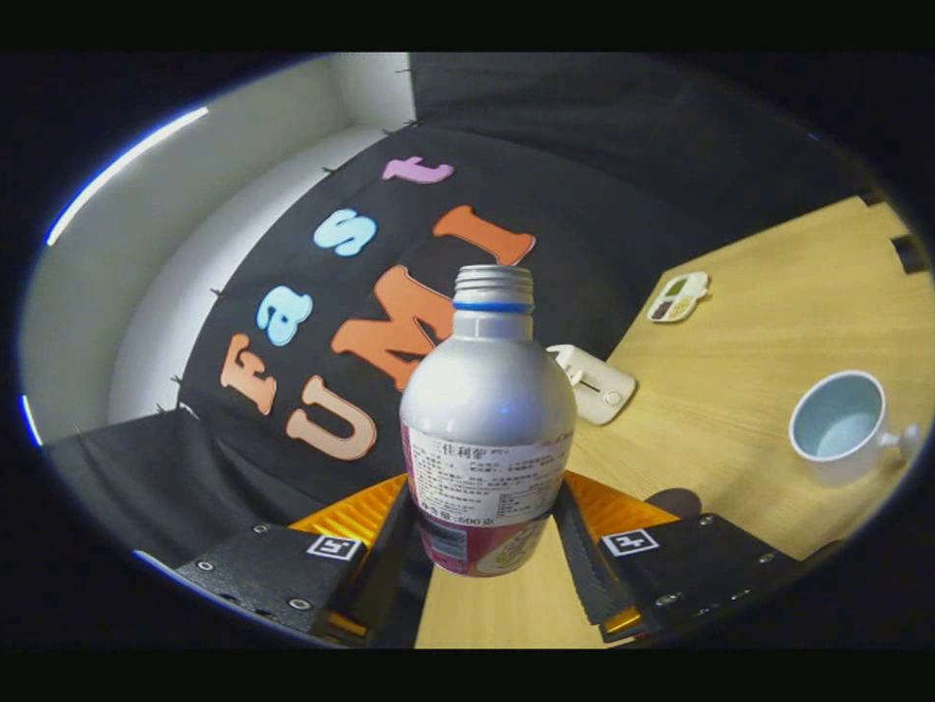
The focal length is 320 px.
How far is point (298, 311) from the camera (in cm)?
93.9
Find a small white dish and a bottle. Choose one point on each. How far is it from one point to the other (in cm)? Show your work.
Small white dish: pixel (678, 296), depth: about 50.5 cm
Bottle: pixel (488, 429), depth: about 9.2 cm
Difference across the image: about 42.5 cm
Depth difference = 50.5 - 9.2 = 41.3 cm
Distance = sqrt(difference across the image^2 + depth difference^2) = sqrt(42.5^2 + 41.3^2) = 59.3 cm
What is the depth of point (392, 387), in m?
0.929
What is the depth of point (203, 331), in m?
1.014
